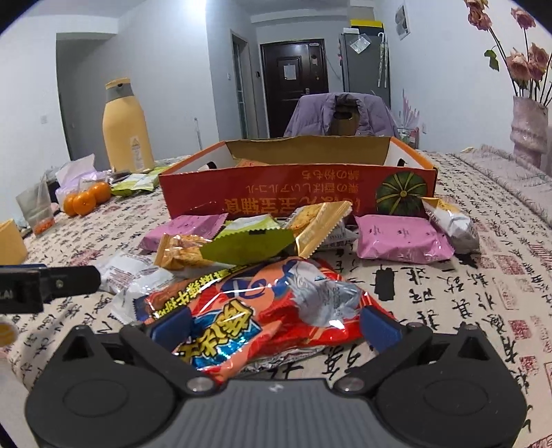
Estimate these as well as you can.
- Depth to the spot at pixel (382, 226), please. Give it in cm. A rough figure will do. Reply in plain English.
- The range from the camera to the spot at pixel (382, 226) is 23 cm.
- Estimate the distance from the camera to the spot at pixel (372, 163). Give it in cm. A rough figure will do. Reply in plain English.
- Seen from the camera, the spot at pixel (372, 163) lies at a depth of 44 cm.
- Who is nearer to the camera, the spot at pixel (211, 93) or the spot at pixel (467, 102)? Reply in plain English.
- Between the spot at pixel (467, 102) and the spot at pixel (211, 93), the nearer to the camera turns out to be the spot at pixel (467, 102).
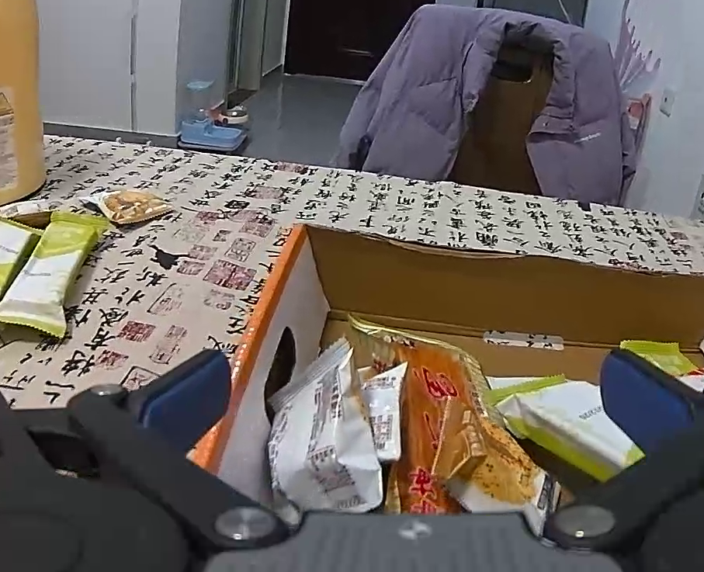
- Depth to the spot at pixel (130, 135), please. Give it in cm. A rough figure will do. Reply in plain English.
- The range from the camera to the spot at pixel (130, 135) is 270 cm.
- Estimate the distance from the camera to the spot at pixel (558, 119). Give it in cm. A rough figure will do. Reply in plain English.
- Seen from the camera, the spot at pixel (558, 119) lies at a depth of 109 cm.
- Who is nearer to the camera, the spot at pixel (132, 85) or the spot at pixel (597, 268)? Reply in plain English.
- Between the spot at pixel (597, 268) and the spot at pixel (132, 85), the nearer to the camera turns out to be the spot at pixel (597, 268).
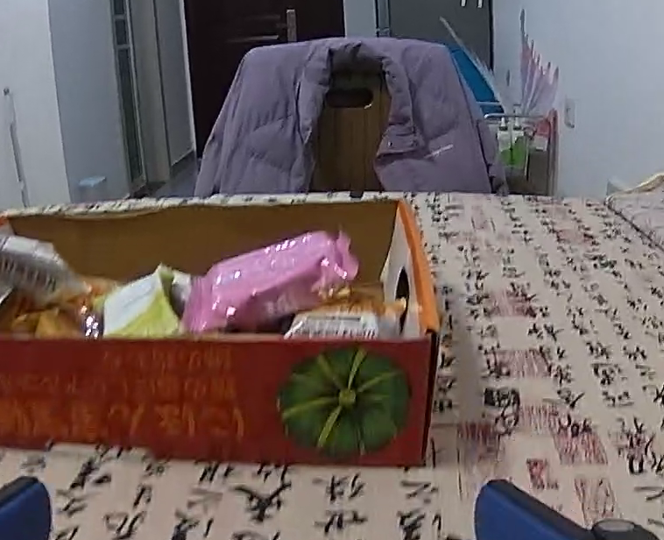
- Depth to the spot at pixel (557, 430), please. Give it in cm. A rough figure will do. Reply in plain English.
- The range from the camera to the spot at pixel (557, 430) is 32 cm.
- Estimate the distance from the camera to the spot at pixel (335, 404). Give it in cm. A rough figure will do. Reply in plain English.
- Seen from the camera, the spot at pixel (335, 404) lies at a depth of 28 cm.
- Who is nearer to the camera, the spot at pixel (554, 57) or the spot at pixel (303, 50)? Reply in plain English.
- Between the spot at pixel (303, 50) and the spot at pixel (554, 57), the nearer to the camera turns out to be the spot at pixel (303, 50).
